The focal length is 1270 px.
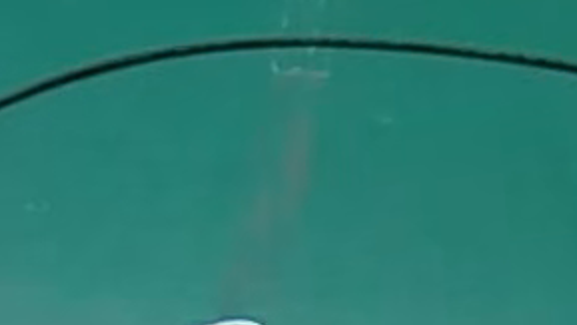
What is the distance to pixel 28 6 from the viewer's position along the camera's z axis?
2.156 feet

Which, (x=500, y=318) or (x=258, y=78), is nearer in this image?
(x=500, y=318)

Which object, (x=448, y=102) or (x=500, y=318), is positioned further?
(x=448, y=102)

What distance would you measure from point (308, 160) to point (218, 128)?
4.6 cm

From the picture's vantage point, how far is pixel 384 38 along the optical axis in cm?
66.2

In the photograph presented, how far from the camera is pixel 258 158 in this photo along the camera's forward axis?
57.7 cm

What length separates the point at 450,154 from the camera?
1.928 feet

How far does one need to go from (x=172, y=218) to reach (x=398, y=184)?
0.336ft

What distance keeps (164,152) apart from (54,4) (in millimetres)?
132

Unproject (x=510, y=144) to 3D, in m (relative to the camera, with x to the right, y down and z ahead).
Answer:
(0.101, -0.008, 0.596)

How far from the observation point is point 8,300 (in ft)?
1.642

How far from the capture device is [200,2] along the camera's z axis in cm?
67.4

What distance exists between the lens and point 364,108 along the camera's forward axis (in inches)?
24.01

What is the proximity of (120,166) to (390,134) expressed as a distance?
126mm

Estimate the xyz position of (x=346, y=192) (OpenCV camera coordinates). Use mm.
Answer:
(25, 13, 564)

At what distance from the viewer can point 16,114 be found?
589 millimetres

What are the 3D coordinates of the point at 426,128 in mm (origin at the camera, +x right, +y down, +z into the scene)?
(63, -15, 601)

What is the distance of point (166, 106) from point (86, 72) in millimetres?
51

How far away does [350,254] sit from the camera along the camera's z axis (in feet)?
1.757
